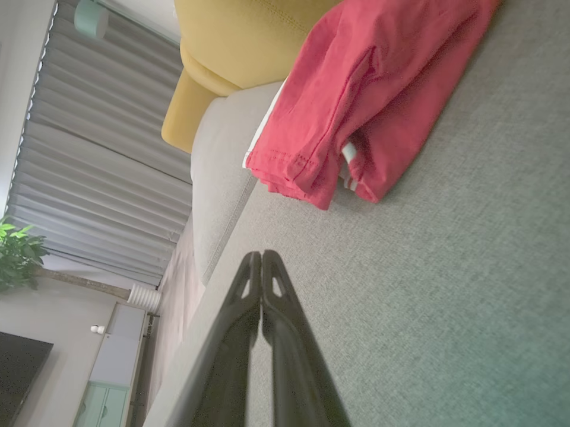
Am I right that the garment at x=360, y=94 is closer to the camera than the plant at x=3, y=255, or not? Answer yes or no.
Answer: yes
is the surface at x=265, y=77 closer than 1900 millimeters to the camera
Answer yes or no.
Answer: yes
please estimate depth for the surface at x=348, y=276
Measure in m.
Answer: 0.196 meters
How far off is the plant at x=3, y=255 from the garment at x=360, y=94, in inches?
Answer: 155.7 inches
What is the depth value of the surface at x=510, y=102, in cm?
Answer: 15.5 centimeters
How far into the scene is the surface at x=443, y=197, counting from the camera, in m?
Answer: 0.165 meters
